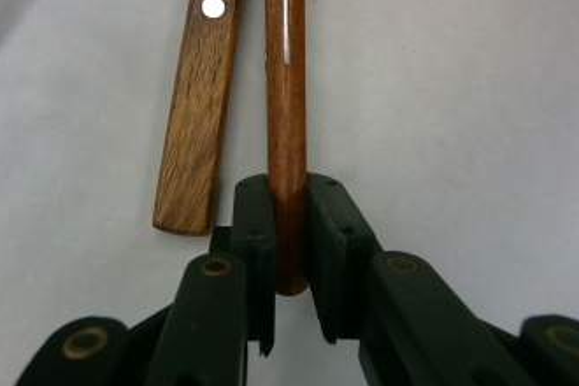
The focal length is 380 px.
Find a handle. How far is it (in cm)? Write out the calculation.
Position in the image: (193, 142)
Opposite edges: (172, 95), (226, 103)
Size in pixels = √((226 - 172)² + (103 - 95)²) = 55 px
True size ≈ 1.5 cm
Distance = focal length × true size / size in pixels = 380 × 1.5 / 55 = 10.4 cm
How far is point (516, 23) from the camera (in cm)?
11.3
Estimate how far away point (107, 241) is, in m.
0.111
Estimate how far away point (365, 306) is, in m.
0.071
